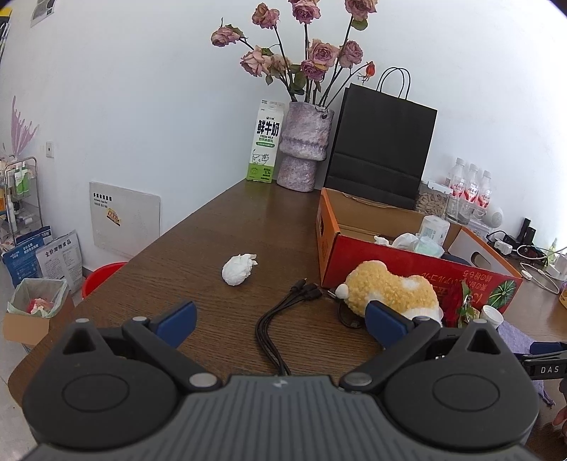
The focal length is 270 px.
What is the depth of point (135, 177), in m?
0.898
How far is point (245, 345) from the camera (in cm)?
20.8
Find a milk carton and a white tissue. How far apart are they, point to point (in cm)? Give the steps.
Milk carton: at (270, 114), depth ≈ 66.0 cm
White tissue: at (237, 269), depth ≈ 27.7 cm
Gap in the image plane ≈ 36.6 cm
Depth gap = 66.0 - 27.7 = 38.3 cm
Distance = √(gap in the image plane² + depth gap²) = √(36.6² + 38.3²) = 53.0 cm
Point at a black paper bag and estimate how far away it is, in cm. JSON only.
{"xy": [382, 138], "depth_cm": 62.0}
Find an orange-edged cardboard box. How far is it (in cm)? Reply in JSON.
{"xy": [349, 221], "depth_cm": 49.8}
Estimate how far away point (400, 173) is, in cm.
64.0
